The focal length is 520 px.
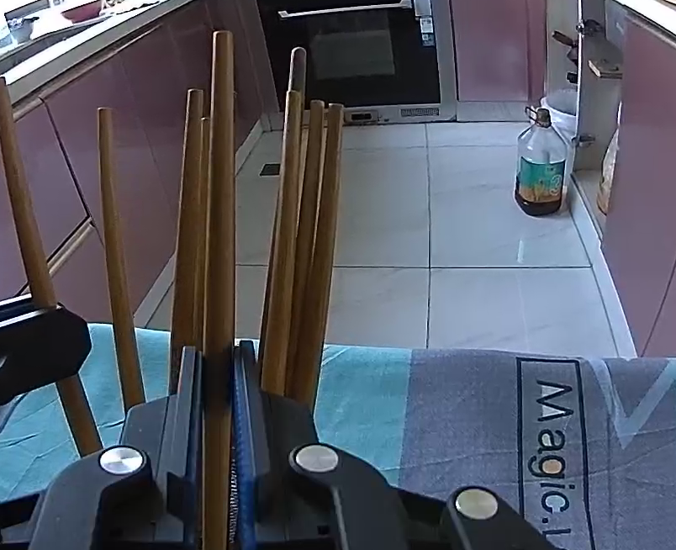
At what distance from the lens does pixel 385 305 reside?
143.7cm

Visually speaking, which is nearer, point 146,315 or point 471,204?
point 146,315

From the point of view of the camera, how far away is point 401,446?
26.3 cm

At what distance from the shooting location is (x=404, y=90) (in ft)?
7.34

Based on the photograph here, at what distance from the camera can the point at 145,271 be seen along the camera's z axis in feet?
4.54

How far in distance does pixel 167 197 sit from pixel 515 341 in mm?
1100

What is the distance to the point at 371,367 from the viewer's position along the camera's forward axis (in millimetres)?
300

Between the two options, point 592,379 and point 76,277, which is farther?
point 76,277

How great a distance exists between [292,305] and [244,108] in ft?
7.45

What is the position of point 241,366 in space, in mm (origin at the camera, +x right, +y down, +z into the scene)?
(-21, 20, 111)

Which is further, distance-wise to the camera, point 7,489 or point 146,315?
point 146,315

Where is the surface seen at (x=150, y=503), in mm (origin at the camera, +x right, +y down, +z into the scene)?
(-27, 37, 72)

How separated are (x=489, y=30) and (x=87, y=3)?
1.62 metres

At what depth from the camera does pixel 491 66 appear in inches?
82.45

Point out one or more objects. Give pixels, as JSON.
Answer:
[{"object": "teal-grey cloth", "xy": [671, 494]}]

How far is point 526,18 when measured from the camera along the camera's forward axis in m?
1.91

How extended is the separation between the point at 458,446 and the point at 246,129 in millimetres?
2191

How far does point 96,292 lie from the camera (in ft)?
3.70
